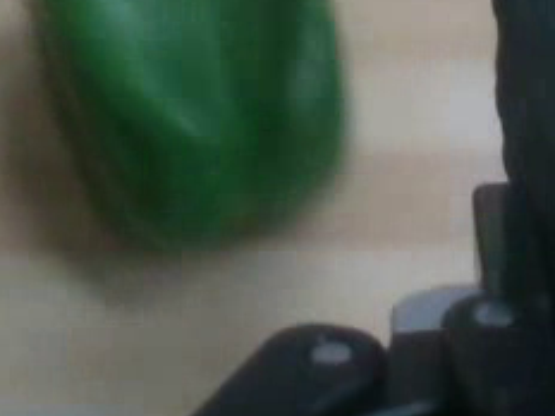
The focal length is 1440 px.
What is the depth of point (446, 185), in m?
0.370
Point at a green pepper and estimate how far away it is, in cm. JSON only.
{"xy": [185, 22], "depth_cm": 31.8}
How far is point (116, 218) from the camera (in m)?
0.338
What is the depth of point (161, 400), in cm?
34.2
